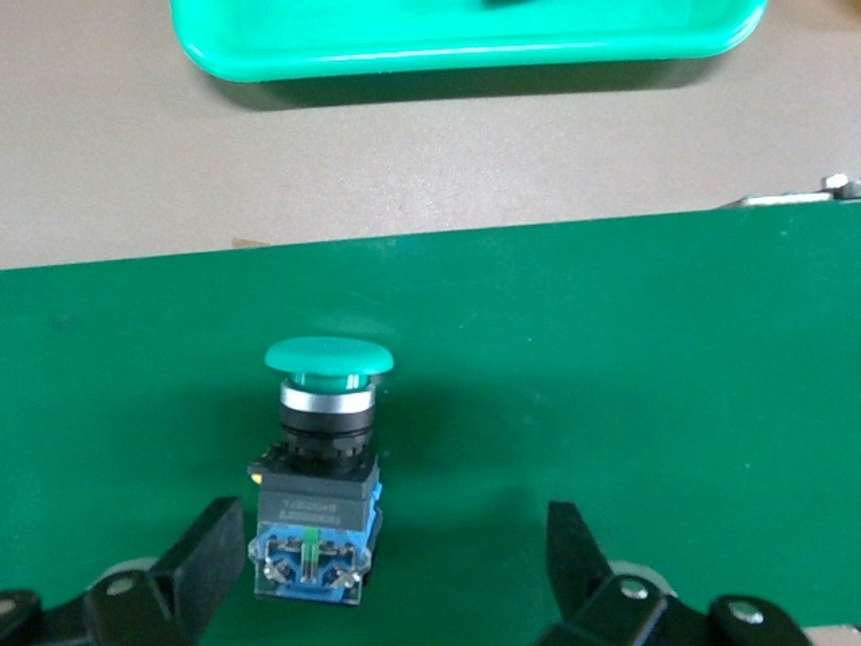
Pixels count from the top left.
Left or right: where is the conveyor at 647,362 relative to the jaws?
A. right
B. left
A
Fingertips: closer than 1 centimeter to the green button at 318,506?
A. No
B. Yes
A
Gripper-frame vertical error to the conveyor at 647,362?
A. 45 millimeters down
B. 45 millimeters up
B
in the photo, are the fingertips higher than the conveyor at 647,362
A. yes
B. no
B
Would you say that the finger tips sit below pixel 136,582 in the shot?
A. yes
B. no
B
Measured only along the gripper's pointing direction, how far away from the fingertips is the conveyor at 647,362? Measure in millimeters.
18 millimeters
